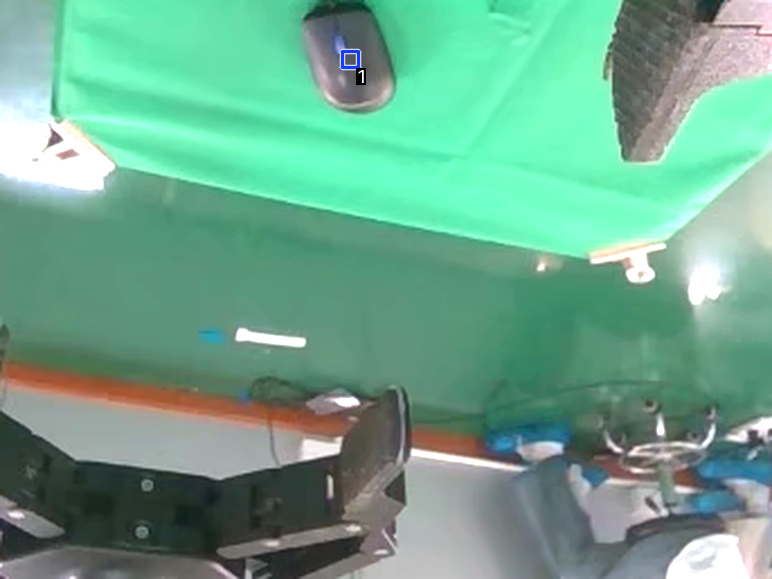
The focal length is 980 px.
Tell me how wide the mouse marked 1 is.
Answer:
It measures about 58 mm.
